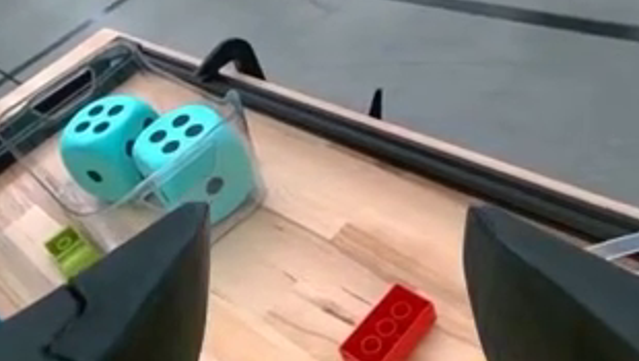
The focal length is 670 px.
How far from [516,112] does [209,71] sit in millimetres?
1357

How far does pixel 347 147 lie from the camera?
64.3cm

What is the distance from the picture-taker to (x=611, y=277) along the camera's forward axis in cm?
8.1

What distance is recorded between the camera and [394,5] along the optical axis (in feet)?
8.331

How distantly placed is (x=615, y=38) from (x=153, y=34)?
6.045ft

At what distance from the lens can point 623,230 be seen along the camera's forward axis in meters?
0.485

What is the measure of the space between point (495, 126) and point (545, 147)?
16.1 centimetres

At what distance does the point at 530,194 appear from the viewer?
1.734ft

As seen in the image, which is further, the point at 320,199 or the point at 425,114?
the point at 425,114

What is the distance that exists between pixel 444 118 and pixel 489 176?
146.8 centimetres

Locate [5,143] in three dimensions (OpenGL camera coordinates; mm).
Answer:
(-382, 45, -787)

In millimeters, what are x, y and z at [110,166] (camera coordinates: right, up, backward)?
(-199, 14, -626)

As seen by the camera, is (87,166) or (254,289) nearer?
(254,289)

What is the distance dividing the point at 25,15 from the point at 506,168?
344.2 cm

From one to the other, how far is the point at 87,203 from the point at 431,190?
0.354m

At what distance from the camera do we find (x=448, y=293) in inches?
19.62

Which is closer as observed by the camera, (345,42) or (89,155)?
(89,155)

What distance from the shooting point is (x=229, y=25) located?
2753mm

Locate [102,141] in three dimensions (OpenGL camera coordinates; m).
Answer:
(-0.204, 0.037, -0.614)

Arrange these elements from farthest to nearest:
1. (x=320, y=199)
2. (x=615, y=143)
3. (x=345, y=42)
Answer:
(x=345, y=42), (x=615, y=143), (x=320, y=199)

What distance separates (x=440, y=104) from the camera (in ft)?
6.727

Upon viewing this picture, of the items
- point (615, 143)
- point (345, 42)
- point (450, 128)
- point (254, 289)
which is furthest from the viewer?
point (345, 42)

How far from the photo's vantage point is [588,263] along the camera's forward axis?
86mm
